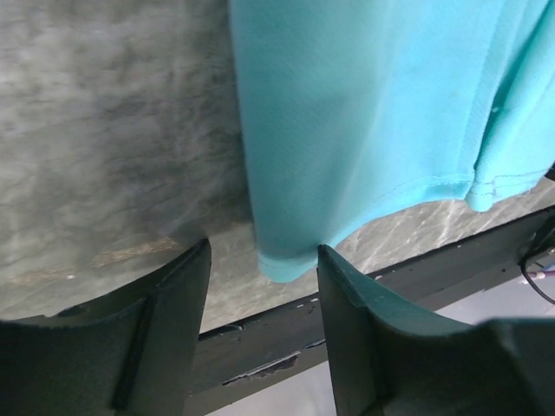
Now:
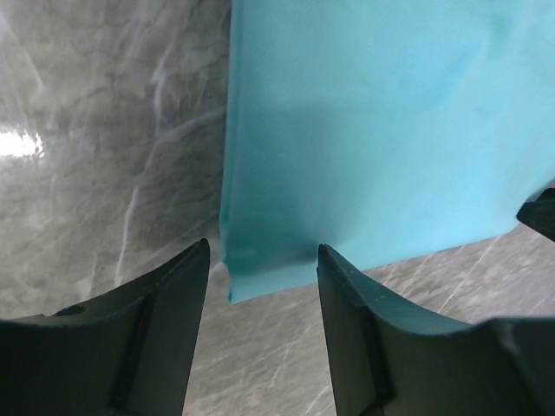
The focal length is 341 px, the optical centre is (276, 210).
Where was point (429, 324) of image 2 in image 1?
on the gripper
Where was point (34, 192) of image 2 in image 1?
out of view
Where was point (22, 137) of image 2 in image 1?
out of view
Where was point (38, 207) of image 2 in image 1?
out of view
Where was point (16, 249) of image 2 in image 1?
out of view
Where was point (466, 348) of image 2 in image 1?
on the gripper
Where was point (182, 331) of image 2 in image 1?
on the gripper
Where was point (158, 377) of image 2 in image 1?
on the gripper
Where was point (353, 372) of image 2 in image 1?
on the gripper
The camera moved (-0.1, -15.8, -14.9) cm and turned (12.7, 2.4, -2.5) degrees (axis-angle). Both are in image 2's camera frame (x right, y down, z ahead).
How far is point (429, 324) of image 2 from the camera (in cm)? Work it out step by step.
Same point in image 1: it moves with the camera, so can't triangulate
Depth by eye: about 6.5 cm
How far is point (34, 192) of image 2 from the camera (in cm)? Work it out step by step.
Same point in image 1: out of view, so can't triangulate
Depth by eye: about 12.1 cm
